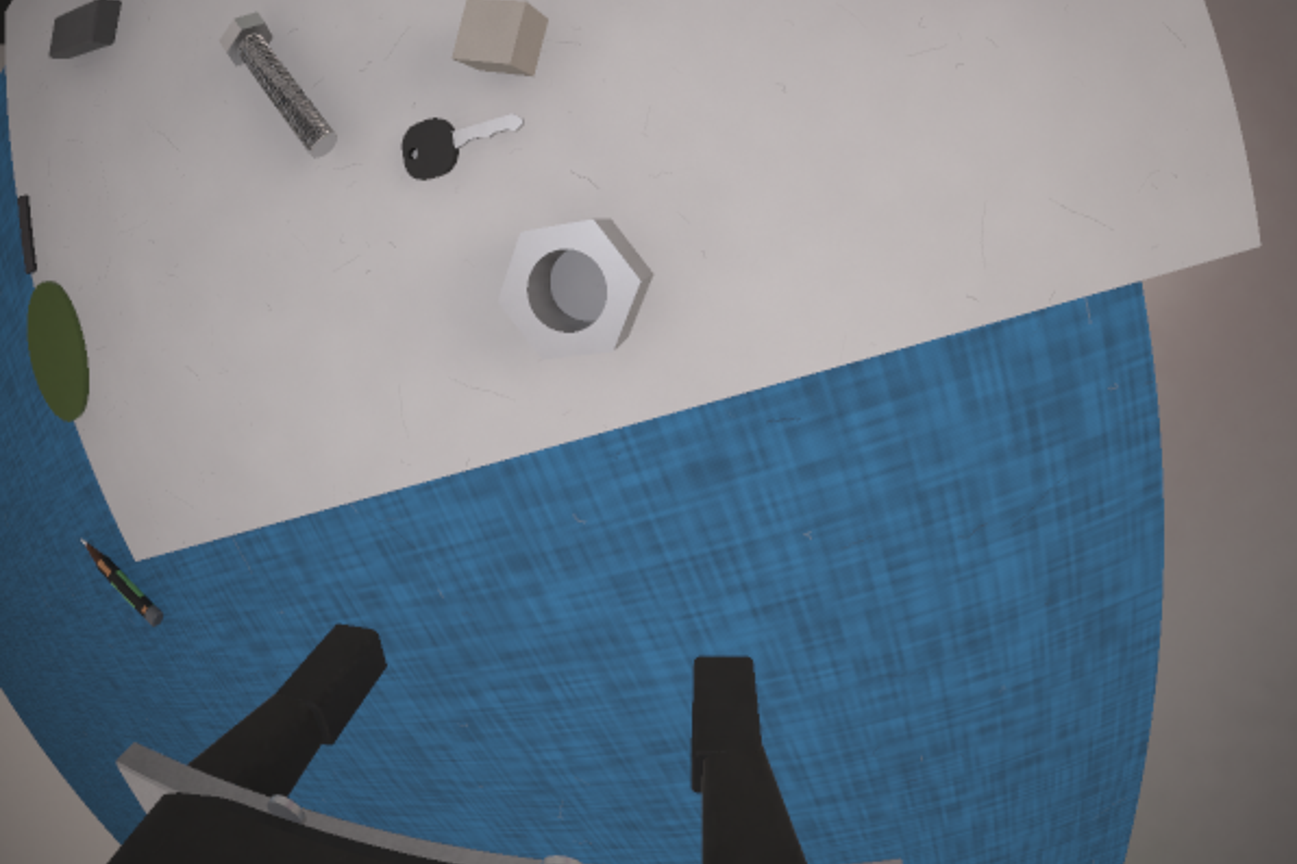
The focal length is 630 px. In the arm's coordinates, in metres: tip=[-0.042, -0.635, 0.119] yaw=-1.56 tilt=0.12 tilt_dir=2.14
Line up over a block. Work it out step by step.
Block: at (501, 35)
Spot straight below the gripper: (645, 444)
Gap right in the picture ≈ -0.039 m
Gap up in the picture ≈ 0.131 m
Picture right, in the arm's axes = (cos(yaw), sin(yaw)) = (cos(-1.56), sin(-1.56)) = (0.011, -1.000)
Picture up, in the arm's axes = (-sin(yaw), cos(yaw)) = (1.000, 0.011)
Move = gap right * picture right + gap up * picture up = -0.039 * (0.011, -1.000) + 0.131 * (1.000, 0.011) = (0.131, 0.040) m
Target = tip + move = (-0.042, -0.635) + (0.131, 0.040) = (0.089, -0.595) m
Distance to move = sqrt(0.131^2 + 0.040^2) = 0.137 m
Lined up before the move (within 0.02 m)? 0.137 >= 0.02, so no
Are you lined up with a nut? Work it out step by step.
Nut: at (540, 303)
Spot straight below the gripper: (645, 444)
Gap right in the picture ≈ -0.029 m
Gap up in the picture ≈ 0.049 m
Picture right, in the arm's axes = (cos(yaw), sin(yaw)) = (cos(-1.56), sin(-1.56)) = (0.011, -1.000)
Picture up, in the arm's axes = (-sin(yaw), cos(yaw)) = (1.000, 0.011)
Move = gap right * picture right + gap up * picture up = -0.029 * (0.011, -1.000) + 0.049 * (1.000, 0.011) = (0.049, 0.030) m
Target = tip + move = (-0.042, -0.635) + (0.049, 0.030) = (0.007, -0.605) m
Distance to move = sqrt(0.049^2 + 0.030^2) = 0.057 m
Lined up (within 0.02 m)? 0.057 >= 0.02, so no
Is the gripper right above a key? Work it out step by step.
Key: at (447, 144)
Spot straight below the gripper: (645, 444)
Gap right in the picture ≈ -0.066 m
Gap up in the picture ≈ 0.102 m
Picture right, in the arm's axes = (cos(yaw), sin(yaw)) = (cos(-1.56), sin(-1.56)) = (0.011, -1.000)
Picture up, in the arm's axes = (-sin(yaw), cos(yaw)) = (1.000, 0.011)
Move = gap right * picture right + gap up * picture up = -0.066 * (0.011, -1.000) + 0.102 * (1.000, 0.011) = (0.101, 0.067) m
Target = tip + move = (-0.042, -0.635) + (0.101, 0.067) = (0.059, -0.568) m
Distance to move = sqrt(0.101^2 + 0.067^2) = 0.121 m
Lined up (within 0.02 m)? 0.121 >= 0.02, so no
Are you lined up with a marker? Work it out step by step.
Marker: at (125, 586)
Spot straight below the gripper: (645, 444)
Gap right in the picture ≈ -0.352 m
Gap up in the picture ≈ -0.122 m
Picture right, in the arm's axes = (cos(yaw), sin(yaw)) = (cos(-1.56), sin(-1.56)) = (0.011, -1.000)
Picture up, in the arm's axes = (-sin(yaw), cos(yaw)) = (1.000, 0.011)
Move = gap right * picture right + gap up * picture up = -0.352 * (0.011, -1.000) + (-0.122) * (1.000, 0.011) = (-0.126, 0.351) m
Target = tip + move = (-0.042, -0.635) + (-0.126, 0.351) = (-0.168, -0.284) m
Distance to move = sqrt((-0.126)^2 + 0.351^2) = 0.373 m
Lined up (within 0.02 m)? 0.373 >= 0.02, so no
